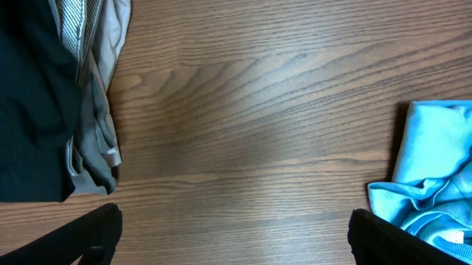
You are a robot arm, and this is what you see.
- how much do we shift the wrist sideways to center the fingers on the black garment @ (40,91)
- Lining my fingers up with the black garment @ (40,91) takes a sideways move of 13.0 centimetres to the left.
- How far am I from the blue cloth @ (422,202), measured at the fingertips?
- Measured from the fingertips, the blue cloth @ (422,202) is 26.2 centimetres away.
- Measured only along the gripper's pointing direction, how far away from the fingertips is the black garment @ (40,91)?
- The gripper's remaining advance to be level with the black garment @ (40,91) is 8.3 centimetres.
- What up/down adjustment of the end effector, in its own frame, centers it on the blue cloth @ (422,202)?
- The TCP, moving up or down in the end effector's frame to center on the blue cloth @ (422,202), needs to go 10.8 centimetres down.
